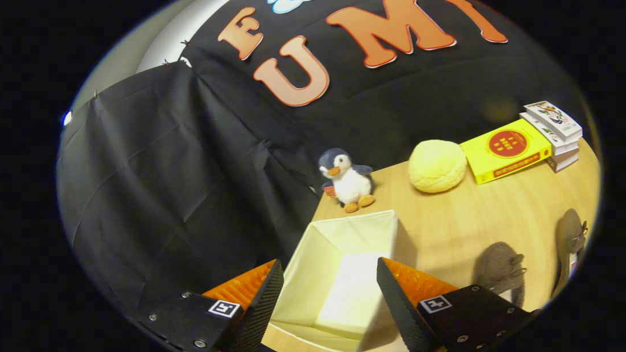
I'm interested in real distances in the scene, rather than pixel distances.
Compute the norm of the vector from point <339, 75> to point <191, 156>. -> Somewhere around 72.3 centimeters.
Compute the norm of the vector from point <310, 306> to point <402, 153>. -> Somewhere around 70.4 centimeters.
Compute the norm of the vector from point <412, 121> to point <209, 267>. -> Somewhere around 103.6 centimeters.
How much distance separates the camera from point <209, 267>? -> Approximately 60.2 centimeters.
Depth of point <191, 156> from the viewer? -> Its depth is about 72.3 centimeters.
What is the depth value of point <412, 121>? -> The camera is 59.8 centimeters from point <412, 121>.
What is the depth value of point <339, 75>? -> Around 58.9 centimeters.
